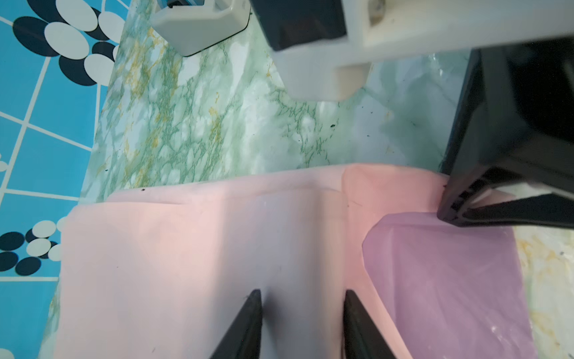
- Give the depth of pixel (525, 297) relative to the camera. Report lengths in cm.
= 10.7
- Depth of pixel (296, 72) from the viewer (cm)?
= 6.7
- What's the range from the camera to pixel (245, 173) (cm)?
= 21.5
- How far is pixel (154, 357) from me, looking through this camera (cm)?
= 11.8
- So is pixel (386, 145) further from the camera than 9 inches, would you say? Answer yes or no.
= no
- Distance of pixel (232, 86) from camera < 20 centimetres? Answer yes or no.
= no
